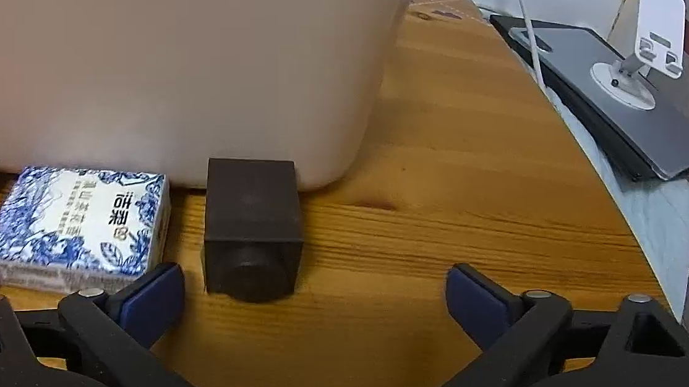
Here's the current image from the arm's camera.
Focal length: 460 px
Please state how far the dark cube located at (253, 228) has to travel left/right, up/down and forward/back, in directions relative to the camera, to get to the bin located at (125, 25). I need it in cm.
3.8 cm left, 6.3 cm up and 1.7 cm back.
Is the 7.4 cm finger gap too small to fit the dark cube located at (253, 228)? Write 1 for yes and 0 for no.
0
